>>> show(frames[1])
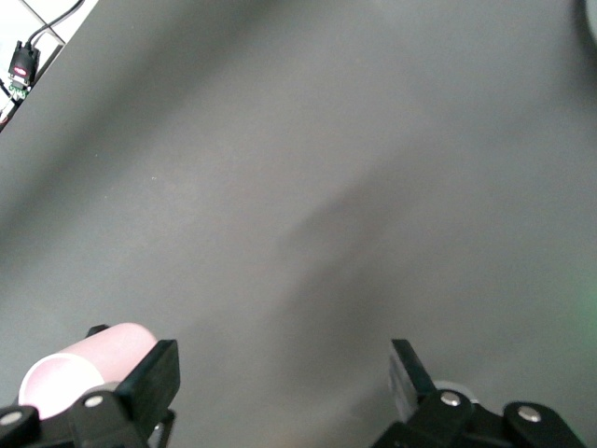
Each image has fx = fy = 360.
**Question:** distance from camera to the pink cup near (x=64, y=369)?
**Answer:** The estimated depth of the pink cup near (x=64, y=369) from the camera is 24.7 cm.

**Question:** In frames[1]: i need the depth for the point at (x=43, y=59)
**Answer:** The point at (x=43, y=59) lies at roughly 58.7 cm from the camera.

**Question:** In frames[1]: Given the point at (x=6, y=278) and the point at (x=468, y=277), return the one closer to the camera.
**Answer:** Of the point at (x=6, y=278) and the point at (x=468, y=277), the shallower in depth is the point at (x=468, y=277).

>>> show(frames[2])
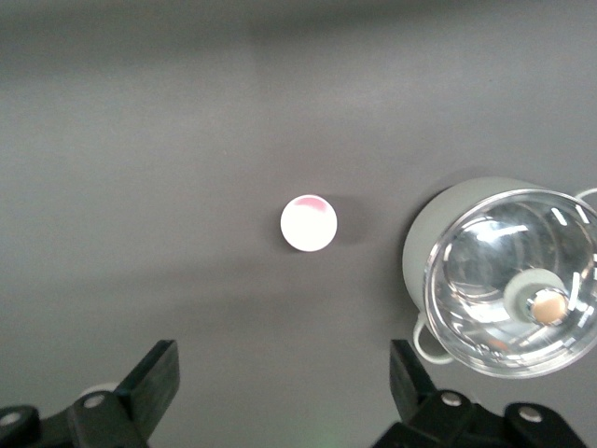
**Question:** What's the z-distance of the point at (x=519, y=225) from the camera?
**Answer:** The distance between the lens and the point at (x=519, y=225) is 51.0 cm.

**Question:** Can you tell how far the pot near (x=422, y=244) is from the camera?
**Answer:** The scene depth at the pot near (x=422, y=244) is 48.5 cm.

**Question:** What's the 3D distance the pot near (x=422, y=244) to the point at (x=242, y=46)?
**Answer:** The estimated distance from the point at (x=242, y=46) to the pot near (x=422, y=244) is 38.0 cm.

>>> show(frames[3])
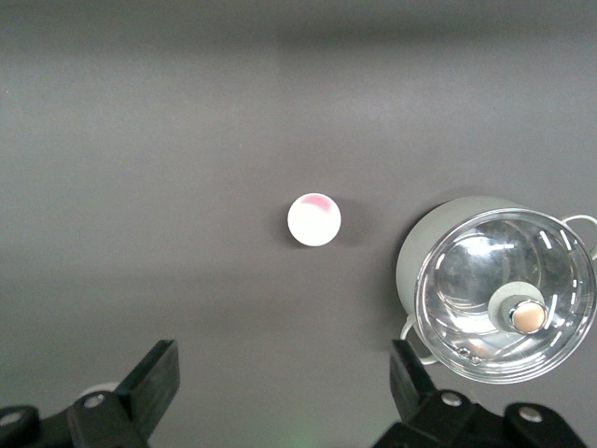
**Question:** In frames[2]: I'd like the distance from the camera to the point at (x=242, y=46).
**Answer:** From where the picture was taken, the point at (x=242, y=46) is about 52.1 cm away.

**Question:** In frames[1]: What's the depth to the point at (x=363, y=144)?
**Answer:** The z-distance from the camera to the point at (x=363, y=144) is 57.5 cm.

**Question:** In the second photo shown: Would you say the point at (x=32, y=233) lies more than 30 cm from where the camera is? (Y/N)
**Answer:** Y

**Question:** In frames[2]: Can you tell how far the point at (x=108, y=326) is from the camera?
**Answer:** From where the picture was taken, the point at (x=108, y=326) is about 62.4 cm away.

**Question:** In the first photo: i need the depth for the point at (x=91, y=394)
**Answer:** The scene depth at the point at (x=91, y=394) is 11.9 cm.

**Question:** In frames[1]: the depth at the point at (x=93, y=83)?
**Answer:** Looking through the camera, the point at (x=93, y=83) is about 58.9 cm away.

